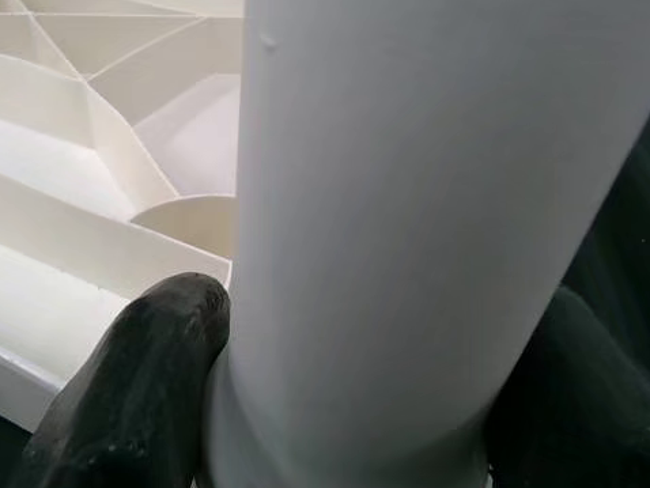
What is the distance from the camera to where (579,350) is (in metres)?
0.066

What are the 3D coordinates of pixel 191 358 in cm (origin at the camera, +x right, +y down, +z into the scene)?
(-1.7, 1.4, 6.8)

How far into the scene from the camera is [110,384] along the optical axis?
6.0 centimetres

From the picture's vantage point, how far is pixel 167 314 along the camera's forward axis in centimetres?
7.1

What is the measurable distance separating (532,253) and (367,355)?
18 mm

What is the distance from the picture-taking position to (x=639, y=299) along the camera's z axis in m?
0.250

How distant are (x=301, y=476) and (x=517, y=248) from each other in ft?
0.119

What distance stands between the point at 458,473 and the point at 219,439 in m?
0.031

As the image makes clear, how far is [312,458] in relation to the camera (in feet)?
0.209

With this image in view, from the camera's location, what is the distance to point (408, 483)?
2.66 inches

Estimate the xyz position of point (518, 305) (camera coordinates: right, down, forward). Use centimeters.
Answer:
(1.9, 0.6, 5.6)

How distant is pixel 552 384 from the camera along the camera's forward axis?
0.065m

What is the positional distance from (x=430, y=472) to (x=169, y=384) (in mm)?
33

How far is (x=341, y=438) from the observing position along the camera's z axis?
6.1 cm

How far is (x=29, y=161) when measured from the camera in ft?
0.714

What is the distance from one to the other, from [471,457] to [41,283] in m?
0.151

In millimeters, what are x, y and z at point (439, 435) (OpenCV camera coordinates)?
(13, 22, 64)

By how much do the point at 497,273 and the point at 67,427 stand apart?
4.6 cm
